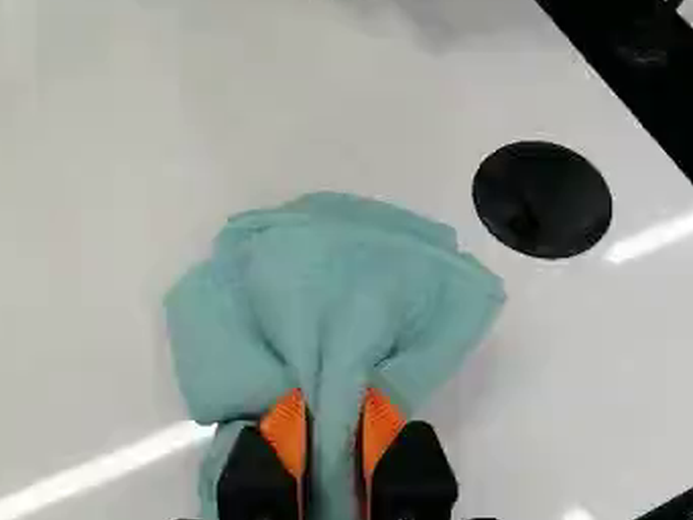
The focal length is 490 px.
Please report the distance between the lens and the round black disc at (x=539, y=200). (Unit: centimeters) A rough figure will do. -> Around 33 centimeters.
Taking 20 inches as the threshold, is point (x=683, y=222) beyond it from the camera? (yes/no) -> no
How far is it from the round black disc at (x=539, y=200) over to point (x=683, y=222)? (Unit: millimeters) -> Roughly 94 millimeters in a straight line.
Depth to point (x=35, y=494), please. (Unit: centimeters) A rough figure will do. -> About 24 centimeters from the camera.
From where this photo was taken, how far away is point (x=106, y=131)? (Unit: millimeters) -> 349 millimeters, roughly.
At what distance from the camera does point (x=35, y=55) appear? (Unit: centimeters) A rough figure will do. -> The camera is 38 centimeters from point (x=35, y=55).
